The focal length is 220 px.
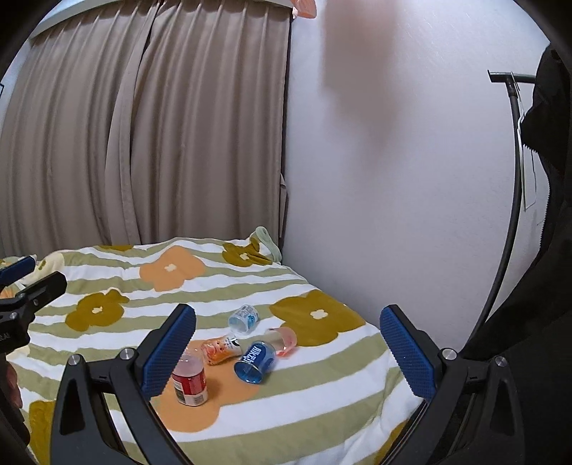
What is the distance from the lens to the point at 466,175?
1.381 feet

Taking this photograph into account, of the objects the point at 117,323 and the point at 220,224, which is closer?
the point at 117,323

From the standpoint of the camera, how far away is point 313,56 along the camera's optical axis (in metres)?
0.765

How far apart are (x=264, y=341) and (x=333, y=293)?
658 mm

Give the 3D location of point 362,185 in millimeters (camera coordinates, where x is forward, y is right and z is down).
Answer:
(768, 289, -210)

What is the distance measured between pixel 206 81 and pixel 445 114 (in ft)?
3.319

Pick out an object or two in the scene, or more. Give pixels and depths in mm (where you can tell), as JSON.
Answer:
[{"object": "clear cup", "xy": [244, 318]}, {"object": "pink-orange cup", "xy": [284, 339], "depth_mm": 455}, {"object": "blue cup", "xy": [256, 360], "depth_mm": 376}, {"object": "white wall", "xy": [393, 178], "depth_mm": 643}, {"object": "coat rack", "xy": [515, 142]}, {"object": "orange cup", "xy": [220, 350], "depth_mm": 410}]

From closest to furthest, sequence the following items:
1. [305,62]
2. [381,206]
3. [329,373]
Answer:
1. [329,373]
2. [381,206]
3. [305,62]

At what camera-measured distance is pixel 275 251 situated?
1063mm

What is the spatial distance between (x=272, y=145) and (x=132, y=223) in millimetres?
870

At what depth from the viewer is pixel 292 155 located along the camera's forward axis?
1.122 meters

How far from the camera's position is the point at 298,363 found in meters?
0.425

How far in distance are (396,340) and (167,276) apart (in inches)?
32.67

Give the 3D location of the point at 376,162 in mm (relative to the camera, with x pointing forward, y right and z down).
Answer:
(688, 318, -278)

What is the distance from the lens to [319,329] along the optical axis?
0.540 m

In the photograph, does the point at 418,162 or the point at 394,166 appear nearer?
the point at 418,162

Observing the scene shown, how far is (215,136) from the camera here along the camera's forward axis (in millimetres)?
989

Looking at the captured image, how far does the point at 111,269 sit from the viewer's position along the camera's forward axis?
0.684 m
